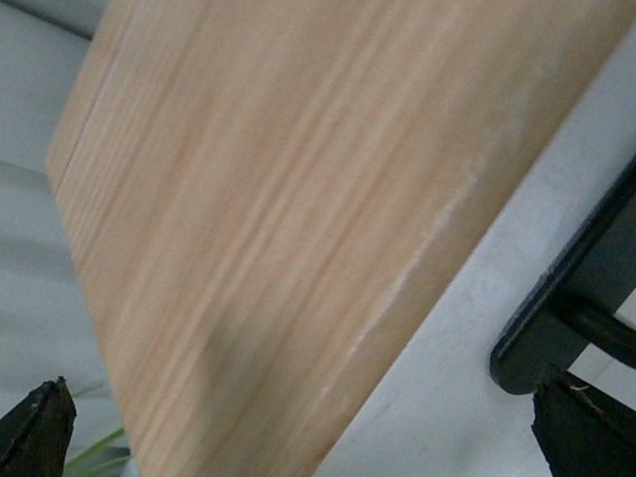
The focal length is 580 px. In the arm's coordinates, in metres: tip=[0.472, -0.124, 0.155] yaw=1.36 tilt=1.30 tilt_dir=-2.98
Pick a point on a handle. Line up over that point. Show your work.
Handle: pixel (625, 257)
Spot straight below the gripper: (359, 396)
Gap right in the picture ≈ 0.042 m
Gap up in the picture ≈ 0.027 m
Picture right, in the arm's axes = (cos(yaw), sin(yaw)) = (cos(1.36), sin(1.36)) = (0.209, 0.978)
Picture up, in the arm's axes = (-sin(yaw), cos(yaw)) = (-0.978, 0.209)
Move = gap right × picture right + gap up × picture up = 0.042 × (0.209, 0.978) + 0.027 × (-0.978, 0.209) = (-0.018, 0.047) m
Goal = tip + move = (0.472, -0.124) + (-0.018, 0.047) = (0.454, -0.077) m
Distance to move = √((-0.018)² + 0.047²) = 0.050 m
Lined up before moving (within 0.02 m)? 0.050 ≥ 0.02, so no
